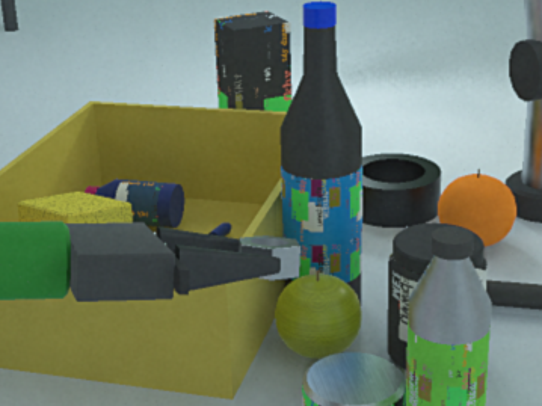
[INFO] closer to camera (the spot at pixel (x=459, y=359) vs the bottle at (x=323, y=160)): spot at pixel (x=459, y=359)
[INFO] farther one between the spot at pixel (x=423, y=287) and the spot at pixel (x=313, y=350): spot at pixel (x=313, y=350)
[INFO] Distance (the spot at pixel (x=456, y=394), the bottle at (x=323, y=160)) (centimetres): 25.7
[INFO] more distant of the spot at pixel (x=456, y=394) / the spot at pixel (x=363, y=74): spot at pixel (x=363, y=74)
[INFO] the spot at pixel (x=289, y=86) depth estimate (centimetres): 126.5
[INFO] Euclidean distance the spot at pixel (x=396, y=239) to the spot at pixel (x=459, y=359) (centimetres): 16.6
